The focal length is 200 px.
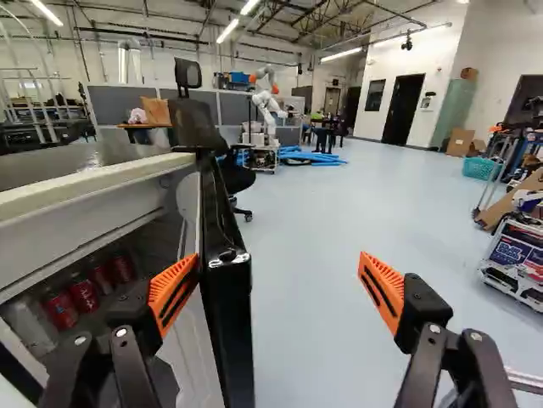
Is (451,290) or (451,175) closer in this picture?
(451,290)

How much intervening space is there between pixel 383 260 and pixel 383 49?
8.333 m

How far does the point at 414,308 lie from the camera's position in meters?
0.112

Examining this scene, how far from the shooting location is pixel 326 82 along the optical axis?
8.488 metres

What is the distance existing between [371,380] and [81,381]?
100.3 centimetres

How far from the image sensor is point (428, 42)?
5.539m

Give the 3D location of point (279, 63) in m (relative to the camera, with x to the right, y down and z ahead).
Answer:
(-0.013, -5.851, 7.927)

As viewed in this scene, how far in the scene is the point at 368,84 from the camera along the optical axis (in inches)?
293.77

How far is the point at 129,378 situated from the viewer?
82 millimetres

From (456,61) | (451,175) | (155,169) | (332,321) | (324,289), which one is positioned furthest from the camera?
(456,61)

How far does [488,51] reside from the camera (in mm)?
5069

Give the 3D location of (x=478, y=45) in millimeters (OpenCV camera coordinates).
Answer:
(5399, -4533, 5231)

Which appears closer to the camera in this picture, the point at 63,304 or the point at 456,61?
the point at 63,304

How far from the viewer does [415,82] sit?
6.087m

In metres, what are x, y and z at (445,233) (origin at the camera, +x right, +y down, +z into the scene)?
(1.498, 0.192, 1.811)

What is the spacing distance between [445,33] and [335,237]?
285.41 inches

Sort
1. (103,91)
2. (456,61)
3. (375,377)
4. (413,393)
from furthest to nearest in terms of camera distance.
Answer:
(456,61)
(103,91)
(375,377)
(413,393)

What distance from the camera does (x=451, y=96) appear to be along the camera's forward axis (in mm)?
5399

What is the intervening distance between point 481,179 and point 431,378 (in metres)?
4.798

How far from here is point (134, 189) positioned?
0.457 m

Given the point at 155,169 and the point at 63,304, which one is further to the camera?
the point at 63,304

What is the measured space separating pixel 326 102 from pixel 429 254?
852.0 cm

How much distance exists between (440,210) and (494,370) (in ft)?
9.007
